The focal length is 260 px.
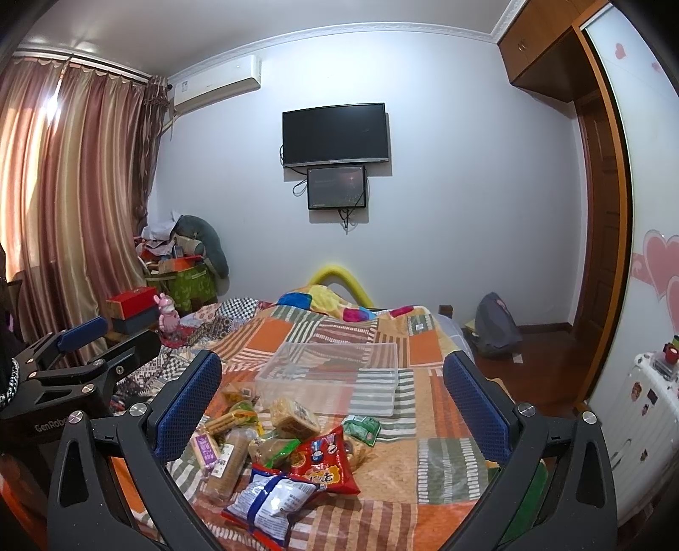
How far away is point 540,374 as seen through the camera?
1.20 m

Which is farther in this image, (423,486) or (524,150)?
(524,150)

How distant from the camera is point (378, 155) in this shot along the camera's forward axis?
1554 millimetres

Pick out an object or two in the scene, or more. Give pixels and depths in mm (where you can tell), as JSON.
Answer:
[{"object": "clear bin", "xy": [335, 377]}, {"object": "bed", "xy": [446, 462], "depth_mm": 278}]

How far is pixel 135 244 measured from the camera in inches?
67.18

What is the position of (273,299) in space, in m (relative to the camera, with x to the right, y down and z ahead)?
(-0.454, 0.145, 2.012)

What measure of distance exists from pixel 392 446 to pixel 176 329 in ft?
3.96

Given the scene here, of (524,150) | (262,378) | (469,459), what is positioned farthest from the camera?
(524,150)

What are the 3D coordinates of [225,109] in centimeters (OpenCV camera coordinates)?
(-87.3, -141.1, 169.3)

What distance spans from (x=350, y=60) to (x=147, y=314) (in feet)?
7.04

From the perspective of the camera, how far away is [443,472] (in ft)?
0.86

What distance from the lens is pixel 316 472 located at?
0.27 m

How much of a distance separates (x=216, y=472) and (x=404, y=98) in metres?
2.07

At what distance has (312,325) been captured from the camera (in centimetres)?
90.6

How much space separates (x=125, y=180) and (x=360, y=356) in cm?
224.7

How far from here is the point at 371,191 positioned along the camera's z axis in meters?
1.69

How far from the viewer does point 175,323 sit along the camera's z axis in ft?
3.82

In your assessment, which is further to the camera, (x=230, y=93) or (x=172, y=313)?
(x=230, y=93)
